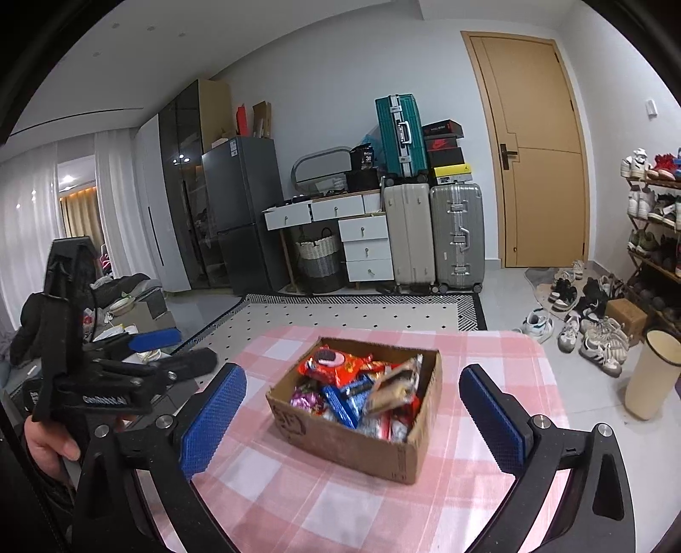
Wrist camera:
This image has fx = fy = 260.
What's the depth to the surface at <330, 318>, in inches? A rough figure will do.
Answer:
about 72 in
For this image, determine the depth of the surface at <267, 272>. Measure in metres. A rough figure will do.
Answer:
about 2.41 m
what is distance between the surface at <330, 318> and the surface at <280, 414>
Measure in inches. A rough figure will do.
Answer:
about 59 in
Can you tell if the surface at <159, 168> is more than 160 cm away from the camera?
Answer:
yes
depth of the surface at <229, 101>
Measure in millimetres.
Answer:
about 2235 mm
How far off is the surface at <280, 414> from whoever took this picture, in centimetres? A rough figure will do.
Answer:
about 32 cm
